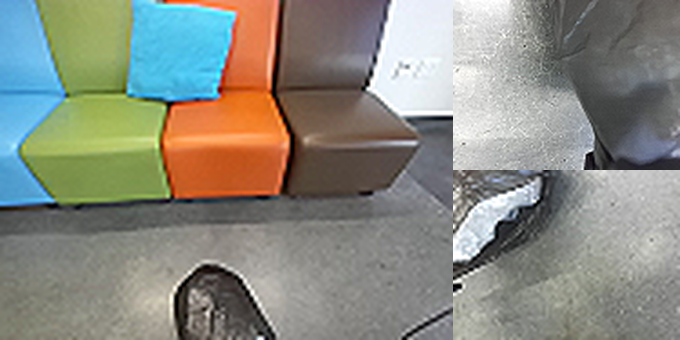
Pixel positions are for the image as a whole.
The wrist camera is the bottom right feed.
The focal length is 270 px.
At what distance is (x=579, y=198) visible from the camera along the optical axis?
50.8cm

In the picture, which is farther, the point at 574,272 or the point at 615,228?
the point at 574,272

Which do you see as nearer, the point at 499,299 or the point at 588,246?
the point at 588,246

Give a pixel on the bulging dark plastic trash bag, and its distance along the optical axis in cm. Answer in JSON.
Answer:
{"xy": [457, 186], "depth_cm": 43.9}

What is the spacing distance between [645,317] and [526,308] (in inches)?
11.78

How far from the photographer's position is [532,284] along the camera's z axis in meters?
0.62

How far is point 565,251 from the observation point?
55.1cm

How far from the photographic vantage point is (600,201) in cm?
48.4

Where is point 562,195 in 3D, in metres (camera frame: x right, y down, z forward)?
(-0.008, -0.116, 0.531)

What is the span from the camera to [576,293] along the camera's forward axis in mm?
551

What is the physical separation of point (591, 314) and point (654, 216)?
22.9 centimetres

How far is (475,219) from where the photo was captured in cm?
43.8

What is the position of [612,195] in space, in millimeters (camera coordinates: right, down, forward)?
(80, -103, 469)

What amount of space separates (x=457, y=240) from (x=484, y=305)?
355 mm

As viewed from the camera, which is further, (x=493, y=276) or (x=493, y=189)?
(x=493, y=276)

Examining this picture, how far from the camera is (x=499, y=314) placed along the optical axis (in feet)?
2.37

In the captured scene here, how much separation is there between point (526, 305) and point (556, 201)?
0.869ft

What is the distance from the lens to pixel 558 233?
0.55 meters
